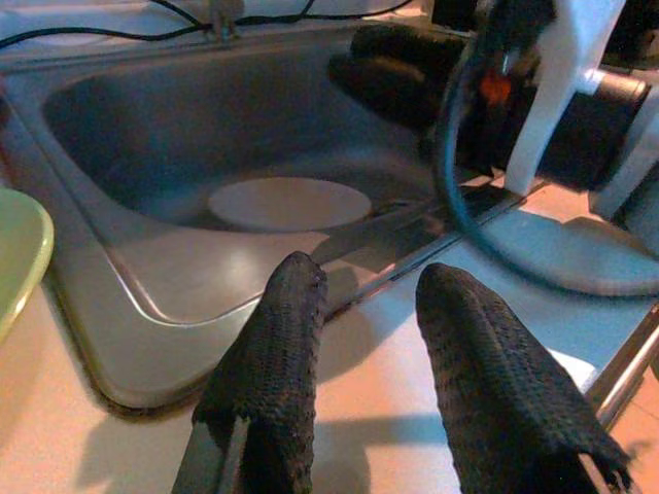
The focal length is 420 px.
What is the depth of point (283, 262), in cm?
9.5
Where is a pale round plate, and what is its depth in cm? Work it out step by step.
Pixel: (269, 200)
Endpoints: (208, 204), (370, 204)
Size in the image = 370 − 208 = 162 px
Real size ≈ 19.0 cm
Distance from the camera = focal length × real size ÷ size in the image = 420 × 19.0 ÷ 162 = 49.3 cm
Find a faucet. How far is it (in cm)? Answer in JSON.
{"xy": [230, 15], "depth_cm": 47.3}
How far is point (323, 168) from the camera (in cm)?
58.0
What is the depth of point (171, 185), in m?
0.47
